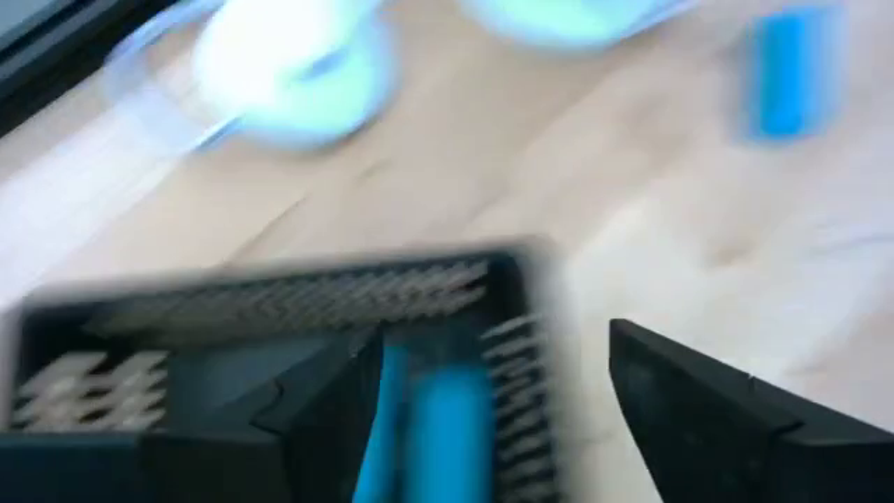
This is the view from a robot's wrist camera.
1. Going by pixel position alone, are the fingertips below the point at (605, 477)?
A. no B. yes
A
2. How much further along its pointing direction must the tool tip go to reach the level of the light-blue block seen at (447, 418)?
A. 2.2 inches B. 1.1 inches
B
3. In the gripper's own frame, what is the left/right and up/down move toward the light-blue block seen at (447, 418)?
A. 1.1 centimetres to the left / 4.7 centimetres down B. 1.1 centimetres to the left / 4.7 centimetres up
A
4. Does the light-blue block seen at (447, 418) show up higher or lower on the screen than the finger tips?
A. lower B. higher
A
